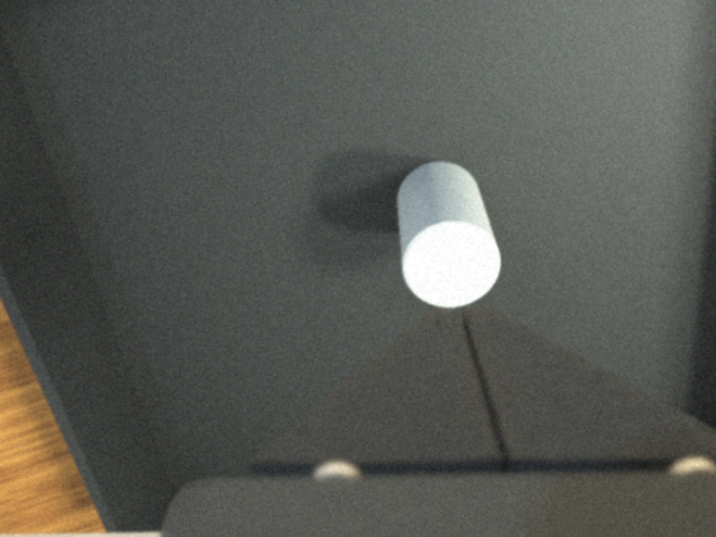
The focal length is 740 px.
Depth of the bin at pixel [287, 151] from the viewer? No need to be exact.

~11 in

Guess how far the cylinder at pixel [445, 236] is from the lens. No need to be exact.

~9 in

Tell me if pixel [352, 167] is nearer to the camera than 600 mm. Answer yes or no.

yes

